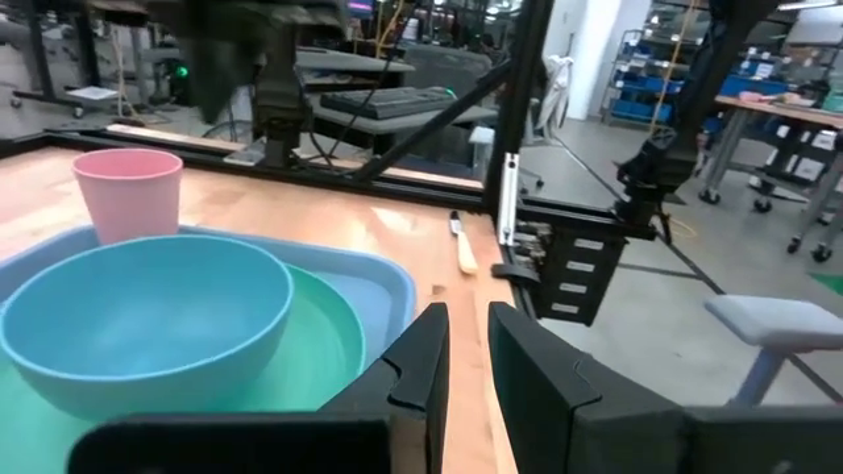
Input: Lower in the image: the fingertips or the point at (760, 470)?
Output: The point at (760, 470)
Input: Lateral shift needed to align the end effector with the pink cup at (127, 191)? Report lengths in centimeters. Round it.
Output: Left 26 centimeters
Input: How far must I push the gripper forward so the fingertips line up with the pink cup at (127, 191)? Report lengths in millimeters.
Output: ~250 millimeters
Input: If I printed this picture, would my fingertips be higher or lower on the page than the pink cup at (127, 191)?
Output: Lower
